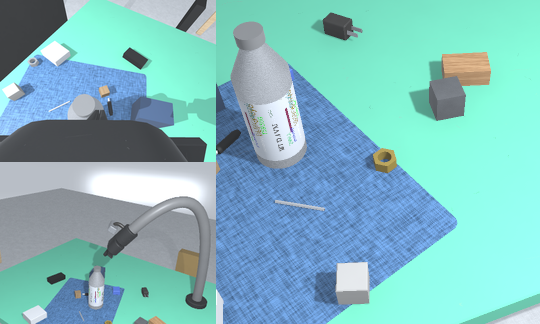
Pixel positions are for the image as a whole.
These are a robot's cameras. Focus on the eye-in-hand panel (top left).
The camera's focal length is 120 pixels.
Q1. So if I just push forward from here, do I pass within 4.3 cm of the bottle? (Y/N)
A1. Y

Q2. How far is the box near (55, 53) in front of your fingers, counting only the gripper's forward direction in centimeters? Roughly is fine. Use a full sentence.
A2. The forward distance from the fingertips along the gripper's axis to the box near (55, 53) is 28 cm.

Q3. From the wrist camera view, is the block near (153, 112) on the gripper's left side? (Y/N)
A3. N

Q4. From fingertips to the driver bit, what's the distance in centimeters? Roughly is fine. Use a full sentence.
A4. The straight-line distance between the gripper tips and the driver bit is 25 cm.

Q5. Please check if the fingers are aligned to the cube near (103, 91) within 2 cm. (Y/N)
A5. N

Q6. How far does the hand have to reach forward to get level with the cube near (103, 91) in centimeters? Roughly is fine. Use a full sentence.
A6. The cube near (103, 91) lies ahead of the gripper tips, along the gripper axis, by 22 cm.

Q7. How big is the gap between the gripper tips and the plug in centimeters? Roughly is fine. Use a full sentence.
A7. Right now, the plug is 23 cm from the gripper tips.

